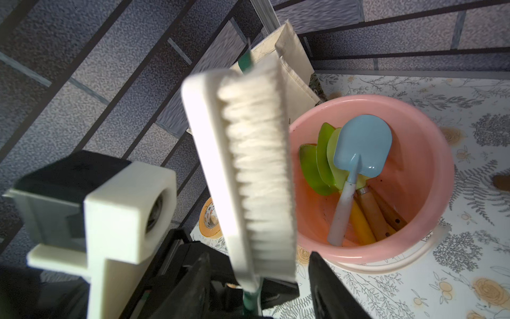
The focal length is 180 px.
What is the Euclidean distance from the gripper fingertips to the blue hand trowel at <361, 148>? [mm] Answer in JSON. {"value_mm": 247}
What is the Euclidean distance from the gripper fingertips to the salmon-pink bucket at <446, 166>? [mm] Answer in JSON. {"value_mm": 204}
